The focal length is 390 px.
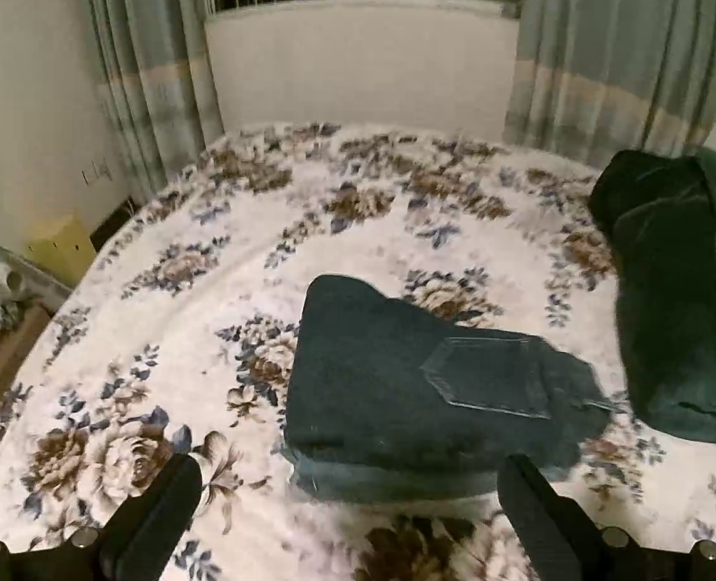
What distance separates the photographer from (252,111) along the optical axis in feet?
5.700

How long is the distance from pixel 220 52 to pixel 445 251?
1.630 metres

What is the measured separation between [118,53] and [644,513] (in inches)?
96.22

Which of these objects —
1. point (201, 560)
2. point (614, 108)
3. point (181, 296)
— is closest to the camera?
point (201, 560)

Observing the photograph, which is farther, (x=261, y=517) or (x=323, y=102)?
(x=323, y=102)

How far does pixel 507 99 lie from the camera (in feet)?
4.804

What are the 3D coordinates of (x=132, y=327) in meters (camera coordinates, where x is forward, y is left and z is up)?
(0.572, 0.386, -0.052)

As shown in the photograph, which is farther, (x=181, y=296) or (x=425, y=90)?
(x=425, y=90)

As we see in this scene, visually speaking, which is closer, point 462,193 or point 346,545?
point 346,545

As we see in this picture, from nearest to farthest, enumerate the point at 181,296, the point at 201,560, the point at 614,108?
the point at 201,560, the point at 181,296, the point at 614,108

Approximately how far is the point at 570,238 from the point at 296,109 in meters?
1.437

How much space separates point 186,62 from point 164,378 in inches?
66.56

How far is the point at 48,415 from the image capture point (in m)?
0.436

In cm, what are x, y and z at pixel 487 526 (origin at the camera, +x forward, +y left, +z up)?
(35.9, -15.2, -26.6)

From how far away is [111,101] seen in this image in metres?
1.595

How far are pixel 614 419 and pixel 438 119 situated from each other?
1505mm

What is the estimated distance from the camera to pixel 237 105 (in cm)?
172.8

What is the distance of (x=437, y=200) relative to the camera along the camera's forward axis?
0.829 meters

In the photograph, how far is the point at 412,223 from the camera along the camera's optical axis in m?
0.761

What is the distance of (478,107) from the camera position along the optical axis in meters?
1.523

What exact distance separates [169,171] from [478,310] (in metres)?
1.921

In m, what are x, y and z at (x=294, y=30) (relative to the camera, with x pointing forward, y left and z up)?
(1.435, 0.277, 1.200)

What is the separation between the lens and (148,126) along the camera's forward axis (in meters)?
1.715
